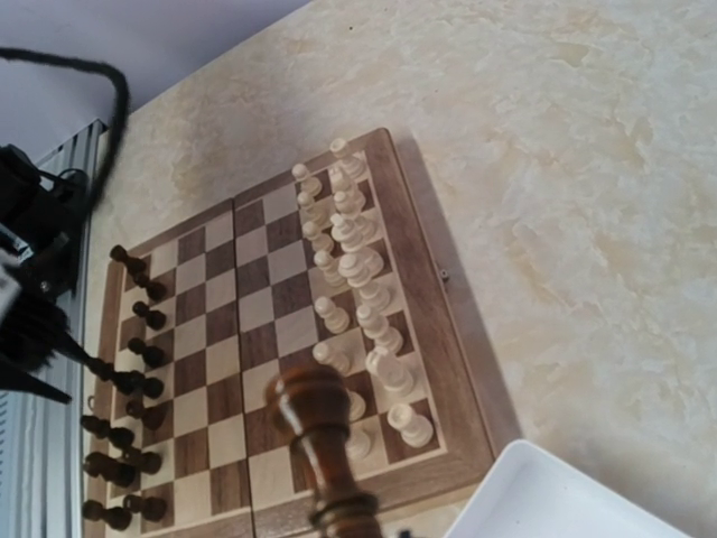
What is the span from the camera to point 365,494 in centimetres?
9.9

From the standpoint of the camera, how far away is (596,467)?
0.911 feet

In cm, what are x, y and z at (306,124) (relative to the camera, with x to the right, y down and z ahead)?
(-4.5, -13.9, 54.1)

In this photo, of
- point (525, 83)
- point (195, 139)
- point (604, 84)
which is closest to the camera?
point (604, 84)

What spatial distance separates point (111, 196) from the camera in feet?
2.07

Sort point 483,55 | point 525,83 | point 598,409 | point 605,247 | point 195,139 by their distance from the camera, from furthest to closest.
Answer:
1. point 195,139
2. point 483,55
3. point 525,83
4. point 605,247
5. point 598,409

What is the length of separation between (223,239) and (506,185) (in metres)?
0.23

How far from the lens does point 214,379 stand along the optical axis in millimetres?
385

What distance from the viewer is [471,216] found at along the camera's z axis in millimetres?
400

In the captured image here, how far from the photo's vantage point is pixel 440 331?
0.33m

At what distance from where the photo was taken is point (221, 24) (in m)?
0.70

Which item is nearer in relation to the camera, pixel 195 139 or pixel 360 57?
pixel 360 57

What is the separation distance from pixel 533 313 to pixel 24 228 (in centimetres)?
53.5

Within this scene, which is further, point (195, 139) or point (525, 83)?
point (195, 139)

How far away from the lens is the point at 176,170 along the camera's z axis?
59.8 cm

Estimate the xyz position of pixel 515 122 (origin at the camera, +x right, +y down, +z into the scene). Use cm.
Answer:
(12.7, -11.5, 43.1)

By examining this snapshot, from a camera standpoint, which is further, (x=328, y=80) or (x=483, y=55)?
(x=328, y=80)

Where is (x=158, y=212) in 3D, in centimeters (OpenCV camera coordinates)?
(-20.0, -5.9, 56.9)

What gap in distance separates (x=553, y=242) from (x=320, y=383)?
0.944 feet

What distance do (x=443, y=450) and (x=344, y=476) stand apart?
0.679ft

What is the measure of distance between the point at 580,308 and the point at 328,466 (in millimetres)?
268

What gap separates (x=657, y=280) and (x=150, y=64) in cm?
67.5

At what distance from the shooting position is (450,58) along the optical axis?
0.51 meters
